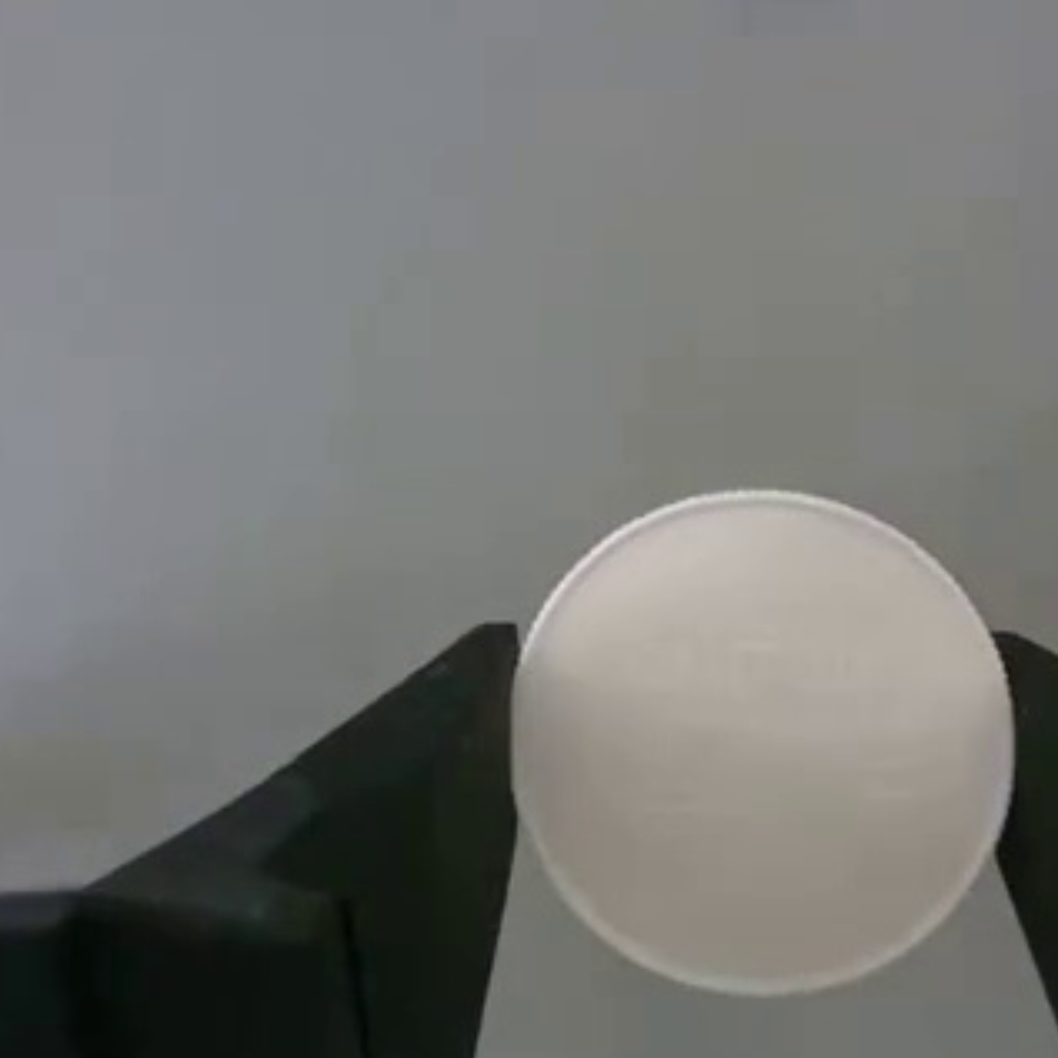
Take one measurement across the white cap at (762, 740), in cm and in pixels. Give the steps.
Real size ~ 4.5 cm
Edge pixels: (762, 492), (762, 996)
Apparent size = 996 - 492 = 504 px
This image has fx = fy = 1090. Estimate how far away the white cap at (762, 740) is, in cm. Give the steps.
Depth = focal length * real size / apparent size = 1090 * 4.5 / 504 = 9.7 cm
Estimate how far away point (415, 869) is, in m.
0.071
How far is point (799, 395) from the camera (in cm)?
20.1
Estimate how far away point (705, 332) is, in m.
0.201
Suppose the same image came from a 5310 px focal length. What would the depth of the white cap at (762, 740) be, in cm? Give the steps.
Depth = focal length * real size / apparent size = 5310 * 4.5 / 504 = 47.4 cm
